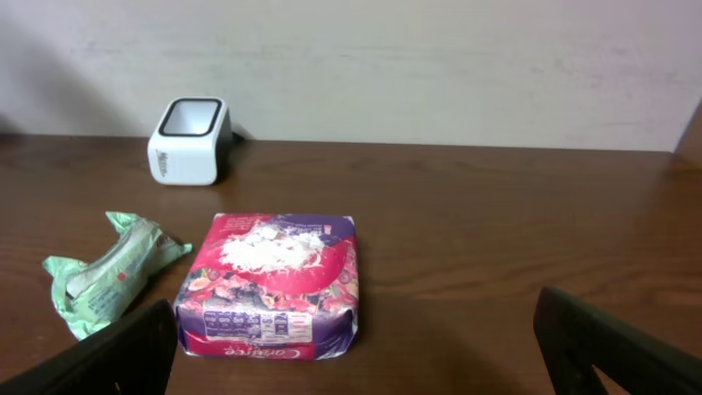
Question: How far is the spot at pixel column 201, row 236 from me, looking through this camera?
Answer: Around 39.0cm.

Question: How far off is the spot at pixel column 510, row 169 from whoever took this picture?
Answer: Around 54.2cm.

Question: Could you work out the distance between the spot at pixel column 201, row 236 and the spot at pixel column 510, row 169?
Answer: Around 44.5cm.

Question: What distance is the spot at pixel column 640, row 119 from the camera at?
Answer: Around 58.3cm.

